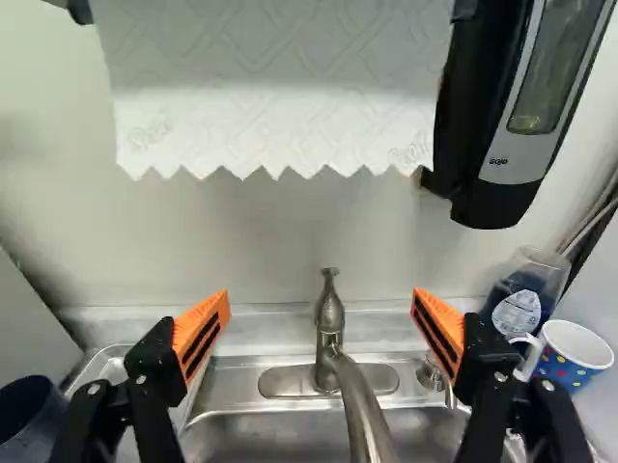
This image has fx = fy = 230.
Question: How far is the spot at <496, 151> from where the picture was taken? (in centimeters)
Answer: Around 24.7 cm.

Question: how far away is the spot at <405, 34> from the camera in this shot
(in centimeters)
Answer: Around 13.2 cm.

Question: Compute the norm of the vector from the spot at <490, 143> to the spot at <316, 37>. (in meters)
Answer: Around 0.217 m.

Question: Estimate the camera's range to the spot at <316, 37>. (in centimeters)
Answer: Around 13.1 cm.

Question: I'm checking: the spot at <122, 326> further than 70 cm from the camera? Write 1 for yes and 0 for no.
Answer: 0

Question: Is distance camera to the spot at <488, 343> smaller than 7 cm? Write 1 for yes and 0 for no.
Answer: 0

